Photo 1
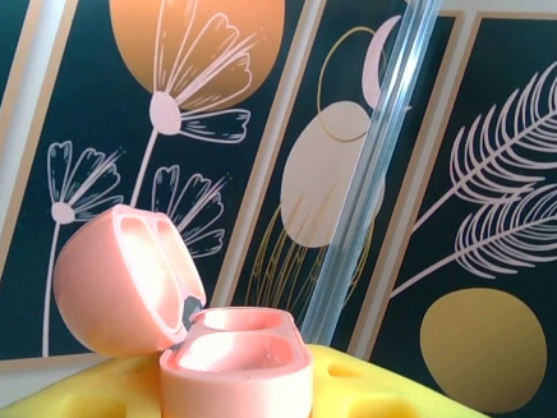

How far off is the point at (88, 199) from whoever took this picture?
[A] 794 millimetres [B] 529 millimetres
B
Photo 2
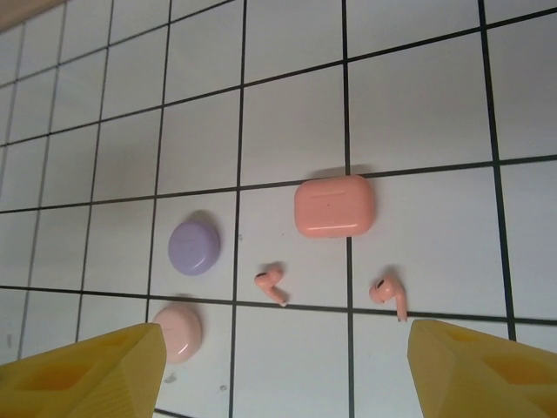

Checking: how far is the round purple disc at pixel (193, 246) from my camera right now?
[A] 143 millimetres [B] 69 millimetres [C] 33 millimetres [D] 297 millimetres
D
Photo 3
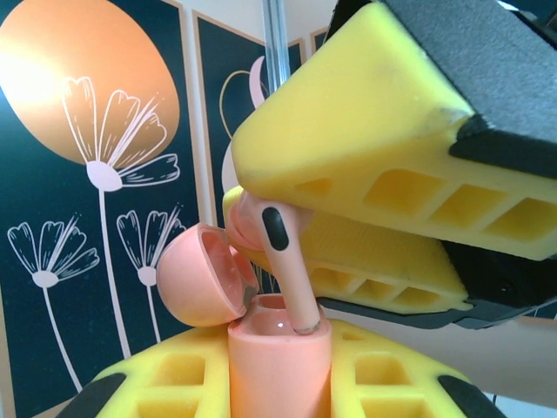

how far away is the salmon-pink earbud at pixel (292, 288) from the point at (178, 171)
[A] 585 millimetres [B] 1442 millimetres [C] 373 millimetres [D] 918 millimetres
A
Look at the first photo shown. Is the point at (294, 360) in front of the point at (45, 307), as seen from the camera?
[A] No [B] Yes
B
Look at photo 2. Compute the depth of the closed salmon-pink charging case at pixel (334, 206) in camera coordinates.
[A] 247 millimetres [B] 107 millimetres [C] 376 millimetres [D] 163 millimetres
A
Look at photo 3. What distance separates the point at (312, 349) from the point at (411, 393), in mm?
19 millimetres
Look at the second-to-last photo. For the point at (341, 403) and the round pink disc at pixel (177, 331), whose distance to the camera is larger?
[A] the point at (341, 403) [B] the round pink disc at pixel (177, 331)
B
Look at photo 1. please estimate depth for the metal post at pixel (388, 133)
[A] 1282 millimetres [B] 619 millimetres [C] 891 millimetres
C
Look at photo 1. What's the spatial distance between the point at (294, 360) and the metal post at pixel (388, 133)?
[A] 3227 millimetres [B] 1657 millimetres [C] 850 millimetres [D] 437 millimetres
C
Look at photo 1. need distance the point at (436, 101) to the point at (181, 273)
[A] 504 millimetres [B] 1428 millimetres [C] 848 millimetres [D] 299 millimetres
C
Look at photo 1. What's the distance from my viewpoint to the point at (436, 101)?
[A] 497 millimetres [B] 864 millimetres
B
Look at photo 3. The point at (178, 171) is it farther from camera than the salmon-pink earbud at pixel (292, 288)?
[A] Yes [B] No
A
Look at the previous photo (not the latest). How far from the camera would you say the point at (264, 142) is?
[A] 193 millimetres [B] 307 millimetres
B
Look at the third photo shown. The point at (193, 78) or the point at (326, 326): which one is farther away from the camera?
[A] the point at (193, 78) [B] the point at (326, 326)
A
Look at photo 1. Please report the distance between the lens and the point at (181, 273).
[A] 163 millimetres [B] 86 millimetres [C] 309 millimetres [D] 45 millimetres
B
